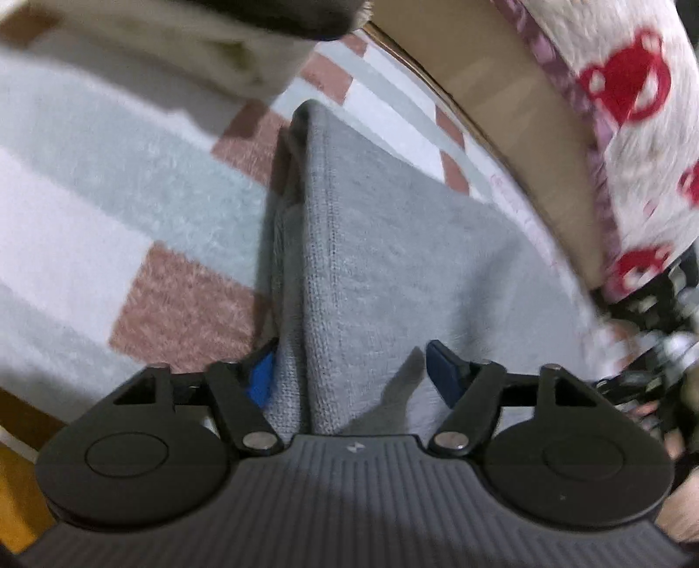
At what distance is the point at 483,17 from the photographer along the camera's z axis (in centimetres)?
36.6

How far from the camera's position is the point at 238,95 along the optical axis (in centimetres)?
19.1

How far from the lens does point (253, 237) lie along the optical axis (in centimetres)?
16.6

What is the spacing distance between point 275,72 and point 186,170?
94 mm

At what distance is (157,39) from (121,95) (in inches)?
2.02

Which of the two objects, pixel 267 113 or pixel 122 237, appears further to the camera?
pixel 267 113

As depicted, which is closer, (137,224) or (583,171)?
(137,224)

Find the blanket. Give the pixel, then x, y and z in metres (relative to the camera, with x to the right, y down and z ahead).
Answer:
(109,196), at (-0.115, -0.038, 0.119)

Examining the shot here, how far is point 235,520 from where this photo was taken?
0.041 meters

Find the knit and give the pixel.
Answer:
[393,261]

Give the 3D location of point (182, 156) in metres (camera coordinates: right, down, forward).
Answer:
(-0.093, -0.066, 0.152)

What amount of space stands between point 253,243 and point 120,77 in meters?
0.142

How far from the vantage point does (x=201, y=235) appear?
14.8 cm

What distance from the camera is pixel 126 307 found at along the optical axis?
11.3 cm

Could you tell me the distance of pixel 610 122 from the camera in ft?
1.358

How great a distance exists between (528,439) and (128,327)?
5.65 inches

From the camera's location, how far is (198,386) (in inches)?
3.32

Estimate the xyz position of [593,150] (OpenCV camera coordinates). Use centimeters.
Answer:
(49.0, -25.9, 49.9)

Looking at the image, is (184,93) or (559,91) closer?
(184,93)
